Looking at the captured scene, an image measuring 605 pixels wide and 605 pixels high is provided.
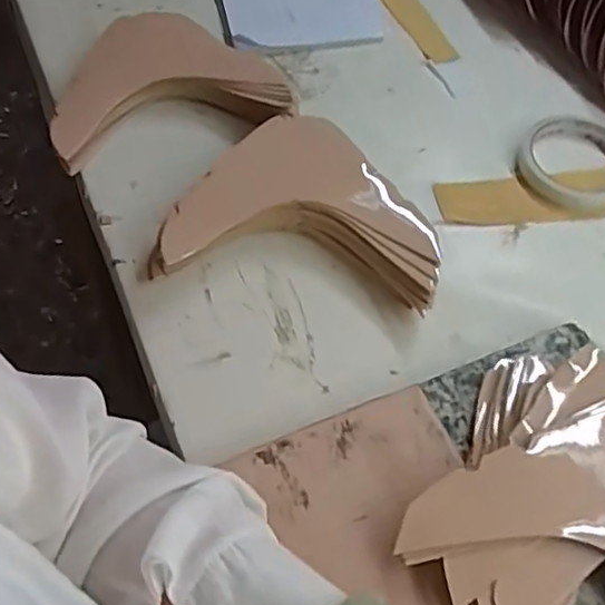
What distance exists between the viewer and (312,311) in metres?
0.529

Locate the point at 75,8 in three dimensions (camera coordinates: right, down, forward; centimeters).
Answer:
(-25.3, -32.8, 73.3)

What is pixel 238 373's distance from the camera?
48.5 cm

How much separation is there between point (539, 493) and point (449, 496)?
0.048 meters

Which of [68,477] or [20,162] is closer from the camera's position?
[68,477]

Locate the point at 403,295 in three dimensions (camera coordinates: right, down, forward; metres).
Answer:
(0.072, -0.005, 0.508)

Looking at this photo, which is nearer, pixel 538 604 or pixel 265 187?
pixel 538 604

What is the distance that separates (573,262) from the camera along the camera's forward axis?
55.3cm

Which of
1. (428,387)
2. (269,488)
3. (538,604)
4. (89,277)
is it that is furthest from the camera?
(89,277)

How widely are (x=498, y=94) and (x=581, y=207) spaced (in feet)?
0.422

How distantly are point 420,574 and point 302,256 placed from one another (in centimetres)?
24.7

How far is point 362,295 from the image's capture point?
0.520 m

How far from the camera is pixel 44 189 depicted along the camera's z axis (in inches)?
57.42

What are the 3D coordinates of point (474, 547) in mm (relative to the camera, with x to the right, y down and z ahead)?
(92, 133, 391)

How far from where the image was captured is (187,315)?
0.503m

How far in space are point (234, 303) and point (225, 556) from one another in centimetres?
22.6

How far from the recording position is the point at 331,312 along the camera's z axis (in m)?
0.525

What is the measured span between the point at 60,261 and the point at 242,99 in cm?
90.1

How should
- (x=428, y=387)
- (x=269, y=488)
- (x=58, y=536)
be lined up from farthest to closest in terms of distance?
(x=428, y=387)
(x=269, y=488)
(x=58, y=536)

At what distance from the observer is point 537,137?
59.7cm

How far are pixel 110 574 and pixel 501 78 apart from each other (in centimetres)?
53.6

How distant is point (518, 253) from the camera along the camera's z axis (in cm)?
55.2

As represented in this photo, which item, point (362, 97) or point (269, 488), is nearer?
point (269, 488)
